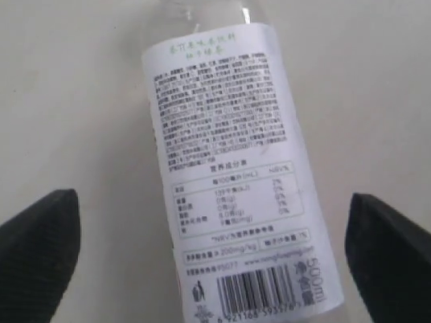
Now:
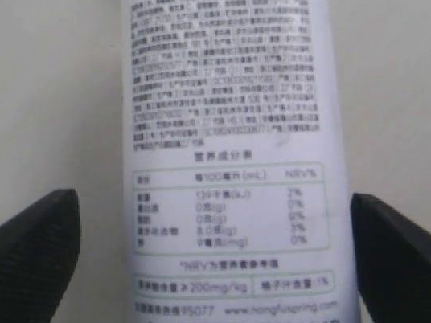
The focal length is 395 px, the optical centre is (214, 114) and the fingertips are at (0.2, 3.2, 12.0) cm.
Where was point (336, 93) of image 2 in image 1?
[296, 117]
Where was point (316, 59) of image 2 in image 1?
[278, 95]
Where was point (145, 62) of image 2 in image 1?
[169, 113]
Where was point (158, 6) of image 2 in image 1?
[172, 75]
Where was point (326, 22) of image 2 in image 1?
[281, 69]
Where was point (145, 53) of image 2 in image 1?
[168, 107]
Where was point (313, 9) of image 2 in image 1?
[271, 63]
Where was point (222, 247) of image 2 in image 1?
[237, 224]
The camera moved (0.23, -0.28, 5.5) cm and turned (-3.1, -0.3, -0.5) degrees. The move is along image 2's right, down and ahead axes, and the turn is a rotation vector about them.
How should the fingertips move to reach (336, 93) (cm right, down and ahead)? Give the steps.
Match in image 1: (296, 117)
Lens distortion: small
With the camera's turn undone = (296, 117) rotated by (3.1, 0.3, 0.5) degrees = (298, 96)
Disparity in x = 298 - 336 = -38 px
Pixels from centre = 298 - 214 = 84 px
Depth = (focal length · move right - pixels from centre · move ahead) / disparity = (395 · 0.23 - 84 · 5.5) / (-38) = (90.85 - 462) / (-38) = -371.15 / (-38) = 9.8 cm
Right of the camera = (x - centre x) · depth / focal length = (336 - 214) · 9.8 / 395 = 3.0 cm
Down from the camera = (y - centre y) · depth / focal length = (93 - 114) · 9.8 / 395 = -0.5 cm
From the fingertips = (right, down, depth) - fingertips = (3.0, -0.5, 9.8) - (0.2, 3.2, 12.0) = (2.8, -3.7, -2.2) cm
Is that point where the fingertips would close? no
